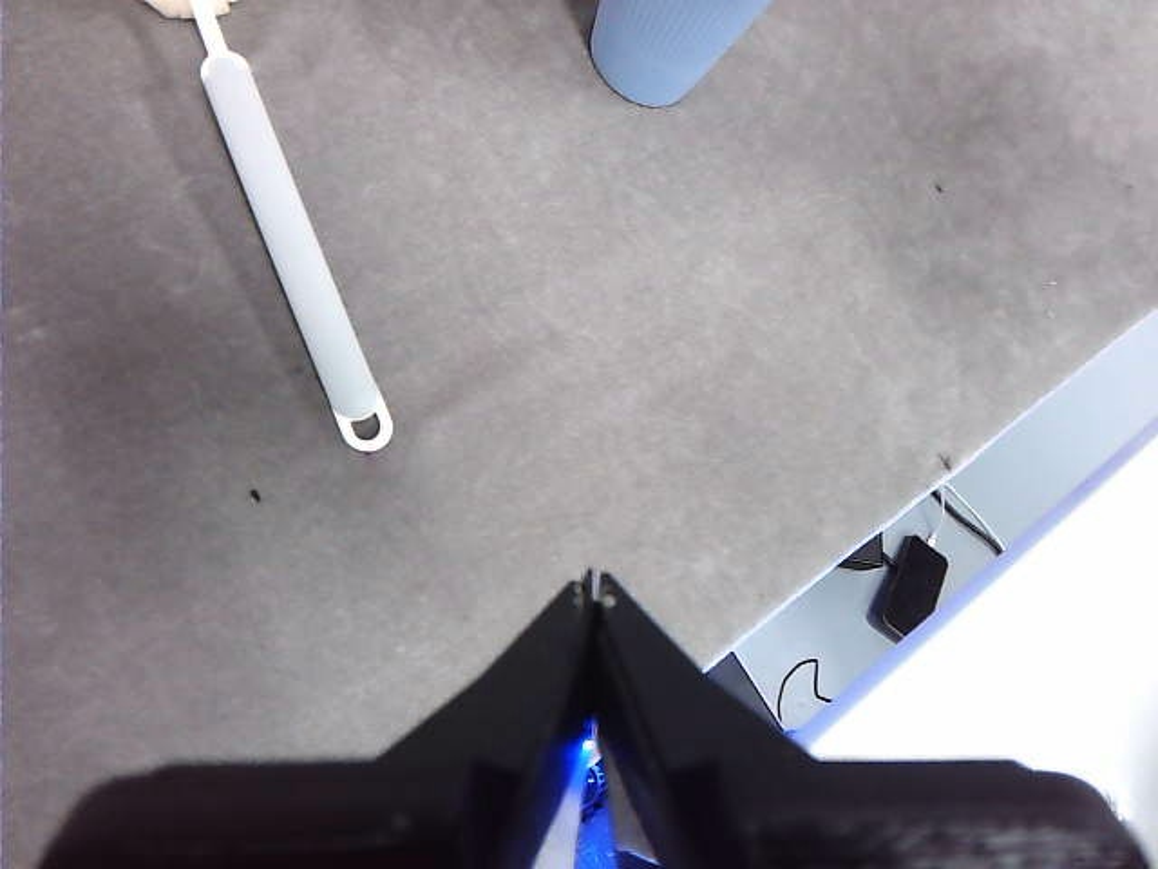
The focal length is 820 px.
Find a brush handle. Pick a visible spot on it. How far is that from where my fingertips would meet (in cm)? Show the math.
Where the fingertips would meet: pixel (592, 601), depth ≈ 13.3 cm
Brush handle: pixel (263, 171), depth ≈ 31.9 cm
Ahead = object depth - fingertip depth = 31.9 - 13.3 = 18.6 cm
Right of the fingertips ≈ -12.7 cm
Down from the fingertips ≈ -12.9 cm
Total distance = sqrt(ahead^2 + right^2 + down^2) = sqrt(18.6^2 + (-12.7)^2 + (-12.9)^2) = 26.0 cm
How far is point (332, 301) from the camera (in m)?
0.319
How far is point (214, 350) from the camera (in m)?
0.314
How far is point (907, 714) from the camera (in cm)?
37.1
